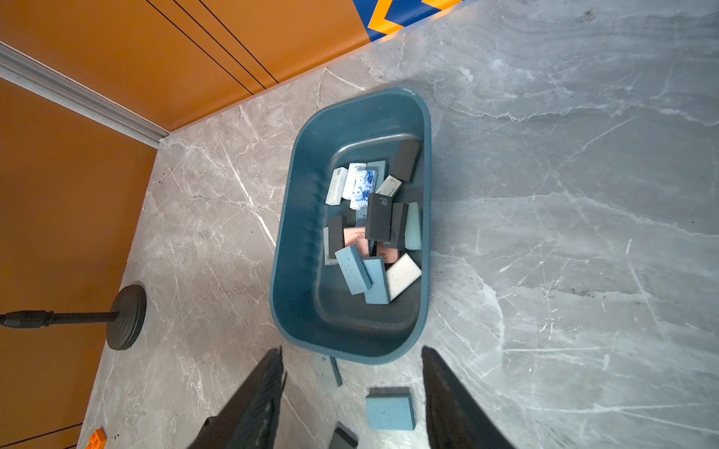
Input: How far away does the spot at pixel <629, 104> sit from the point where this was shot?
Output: 217 millimetres.
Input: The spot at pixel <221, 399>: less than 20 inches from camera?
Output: Yes.
